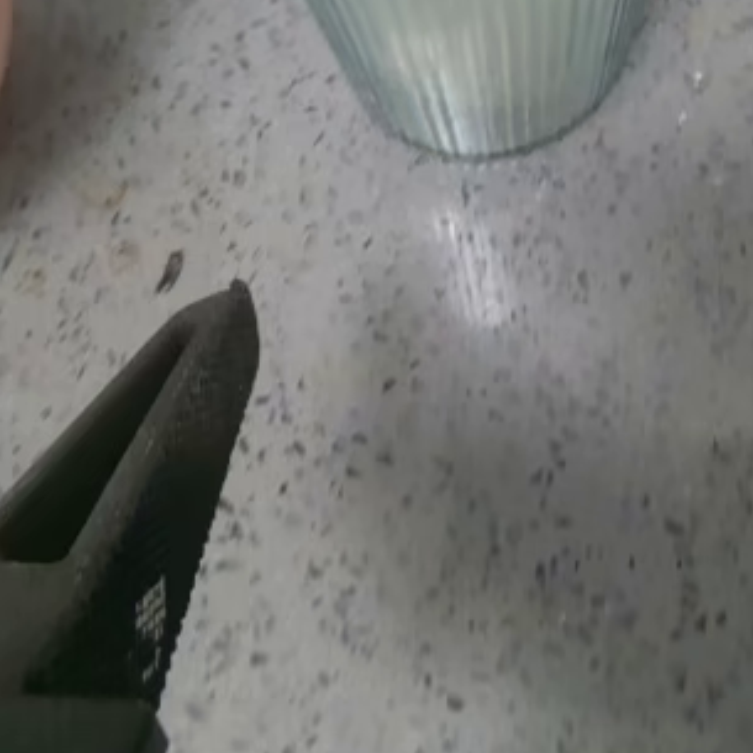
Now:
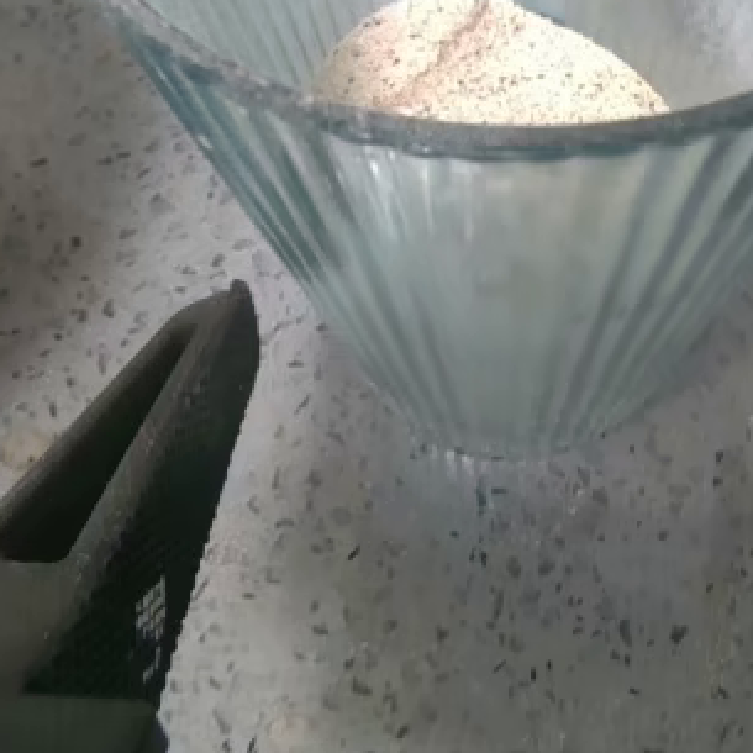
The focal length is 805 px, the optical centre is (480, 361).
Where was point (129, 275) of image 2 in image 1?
[169, 56]
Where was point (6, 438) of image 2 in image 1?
[87, 187]
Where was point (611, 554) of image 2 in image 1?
[571, 225]
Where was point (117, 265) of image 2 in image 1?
[158, 49]
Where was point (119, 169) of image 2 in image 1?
out of view
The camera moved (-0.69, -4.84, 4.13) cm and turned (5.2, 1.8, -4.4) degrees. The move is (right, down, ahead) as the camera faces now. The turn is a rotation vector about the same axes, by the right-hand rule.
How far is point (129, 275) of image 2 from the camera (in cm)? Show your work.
In image 1: (169, 56)
Lens distortion: small
Corrected for the turn = (169, 56) rotated by (-5.2, -1.8, 4.4) degrees = (171, 111)
Disparity in y = 111 − 275 = -164 px
Pixels from centre = 111 − 361 = -250 px
Depth = (focal length × move down − pixels from centre × move ahead) / disparity = (805 × (-4.84) − (-250) × 4.13) / (-164) = (-3896.2 − (-1032.5)) / (-164) = -2863.7 / (-164) = 17.5 cm
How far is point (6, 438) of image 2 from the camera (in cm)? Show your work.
In image 1: (87, 187)
Lens distortion: small
Corrected for the turn = (87, 187) rotated by (-5.2, -1.8, 4.4) degrees = (74, 230)
Disparity in y = 230 − 438 = -208 px
Pixels from centre = 230 − 361 = -131 px
Depth = (focal length × move down − pixels from centre × move ahead) / disparity = (805 × (-4.84) − (-131) × 4.13) / (-208) = (-3896.2 − (-541.03)) / (-208) = -3355.17 / (-208) = 16.1 cm
